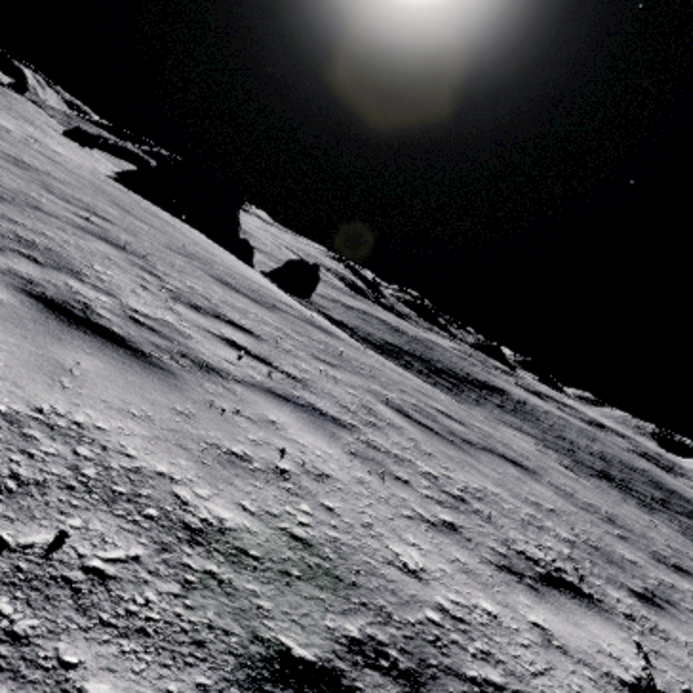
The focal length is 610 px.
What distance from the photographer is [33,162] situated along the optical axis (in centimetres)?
1193

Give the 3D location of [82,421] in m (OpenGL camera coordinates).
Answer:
(-1.13, -0.32, -2.61)

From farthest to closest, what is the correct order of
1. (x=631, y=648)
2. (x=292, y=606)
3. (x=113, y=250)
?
(x=113, y=250) → (x=631, y=648) → (x=292, y=606)

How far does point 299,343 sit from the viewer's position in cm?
787

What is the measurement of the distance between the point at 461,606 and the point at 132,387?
198cm

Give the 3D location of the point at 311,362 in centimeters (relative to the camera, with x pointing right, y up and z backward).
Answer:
(-41, -18, -700)

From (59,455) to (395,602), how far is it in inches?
56.7

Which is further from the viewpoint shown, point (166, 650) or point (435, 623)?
point (435, 623)

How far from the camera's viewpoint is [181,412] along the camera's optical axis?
10.9ft

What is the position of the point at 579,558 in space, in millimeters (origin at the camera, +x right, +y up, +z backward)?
(1869, -1698, -5030)

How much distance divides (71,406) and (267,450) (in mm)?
1127

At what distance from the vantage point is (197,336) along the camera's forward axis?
5.23 meters

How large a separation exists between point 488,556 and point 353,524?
3.75 feet

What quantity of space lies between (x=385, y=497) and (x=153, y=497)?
5.87 ft

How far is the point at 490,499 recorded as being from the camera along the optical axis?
532cm

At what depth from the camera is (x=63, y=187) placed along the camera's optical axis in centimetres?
1055

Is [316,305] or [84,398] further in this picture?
[316,305]

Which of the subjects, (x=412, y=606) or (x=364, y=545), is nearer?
(x=412, y=606)

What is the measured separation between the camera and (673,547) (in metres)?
8.78

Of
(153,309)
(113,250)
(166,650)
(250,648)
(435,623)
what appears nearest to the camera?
(166,650)

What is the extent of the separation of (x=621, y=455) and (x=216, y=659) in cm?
7551

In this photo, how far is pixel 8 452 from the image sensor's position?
2106 mm

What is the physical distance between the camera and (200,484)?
263cm
